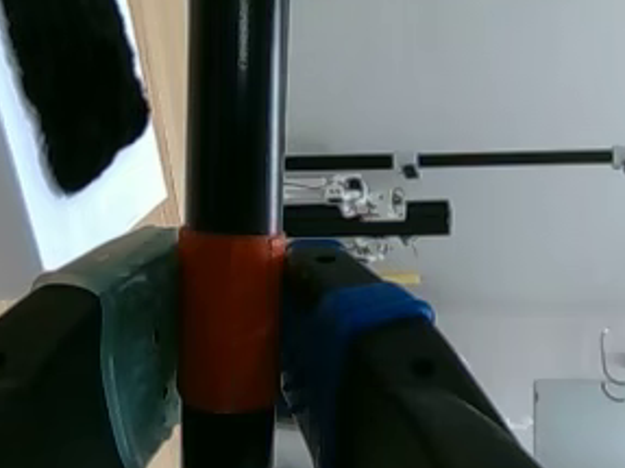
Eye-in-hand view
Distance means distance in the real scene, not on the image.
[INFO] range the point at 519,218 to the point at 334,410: 2.207 m
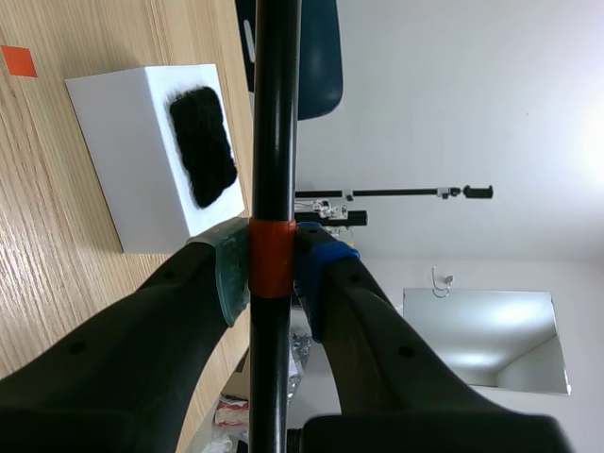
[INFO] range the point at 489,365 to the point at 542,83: 1.864 m
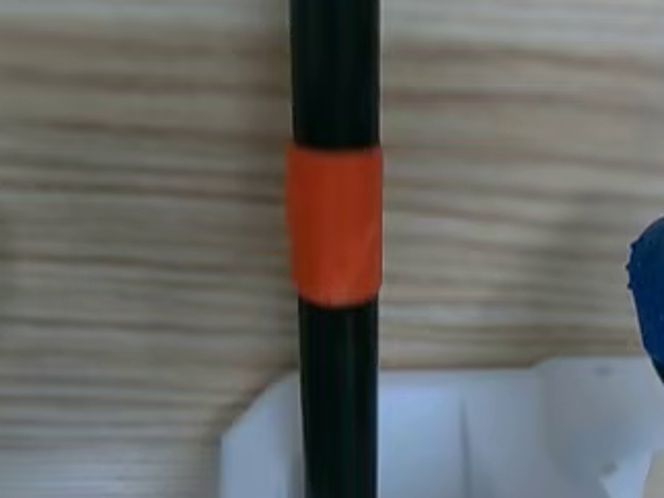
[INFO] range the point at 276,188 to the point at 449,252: 0.034 m
